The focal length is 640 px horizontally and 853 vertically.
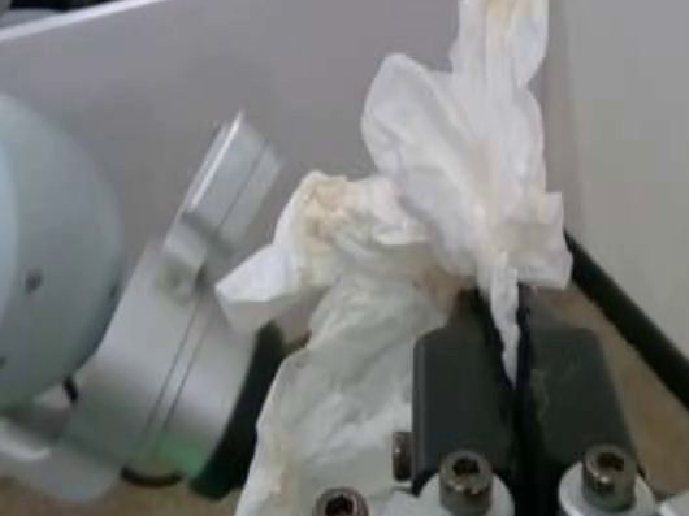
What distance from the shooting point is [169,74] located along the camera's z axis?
0.776 meters

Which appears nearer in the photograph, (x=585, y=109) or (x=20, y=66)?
(x=20, y=66)

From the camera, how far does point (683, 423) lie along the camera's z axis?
0.787 m

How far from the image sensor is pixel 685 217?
2.448 ft

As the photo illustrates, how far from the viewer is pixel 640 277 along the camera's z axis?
858 millimetres

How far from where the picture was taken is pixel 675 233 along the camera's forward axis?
0.771 metres

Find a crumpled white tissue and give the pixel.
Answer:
(423, 225)

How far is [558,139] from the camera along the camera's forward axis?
0.973 meters

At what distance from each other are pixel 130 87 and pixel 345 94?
0.851 ft

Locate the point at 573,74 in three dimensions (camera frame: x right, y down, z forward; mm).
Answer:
(335, -201, 901)

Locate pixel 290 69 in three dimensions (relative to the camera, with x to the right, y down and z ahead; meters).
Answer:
(-0.063, -0.175, 0.824)

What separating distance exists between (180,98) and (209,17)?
0.258 ft

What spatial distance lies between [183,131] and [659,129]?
1.911ft

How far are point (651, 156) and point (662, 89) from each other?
0.236 feet

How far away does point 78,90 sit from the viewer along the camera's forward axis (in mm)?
748

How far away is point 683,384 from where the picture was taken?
2.639 ft
